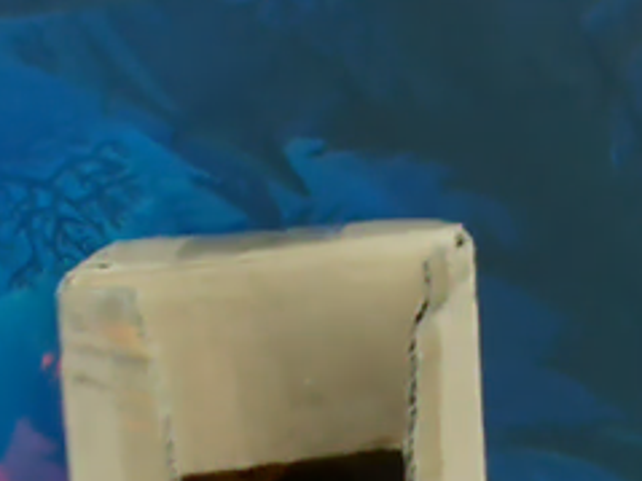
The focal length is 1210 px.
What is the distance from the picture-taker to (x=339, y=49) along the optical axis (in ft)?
1.507

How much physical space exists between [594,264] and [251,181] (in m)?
0.134

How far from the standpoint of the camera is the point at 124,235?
0.459 m

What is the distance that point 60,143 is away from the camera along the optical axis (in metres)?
0.458

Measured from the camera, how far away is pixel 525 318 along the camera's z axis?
0.462 metres

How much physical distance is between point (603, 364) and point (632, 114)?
0.095 m

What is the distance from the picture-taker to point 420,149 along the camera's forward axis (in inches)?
18.12

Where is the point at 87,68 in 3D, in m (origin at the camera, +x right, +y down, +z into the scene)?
(-0.087, -0.064, 0.458)

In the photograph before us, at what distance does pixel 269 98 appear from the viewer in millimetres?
459

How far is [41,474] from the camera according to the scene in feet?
1.507

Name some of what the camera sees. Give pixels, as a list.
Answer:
- box [259, 369]

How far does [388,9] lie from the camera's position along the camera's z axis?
45.9 centimetres

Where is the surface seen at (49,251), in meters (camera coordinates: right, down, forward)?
(-0.103, 0.004, 0.459)

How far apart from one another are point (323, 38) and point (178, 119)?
0.062 meters
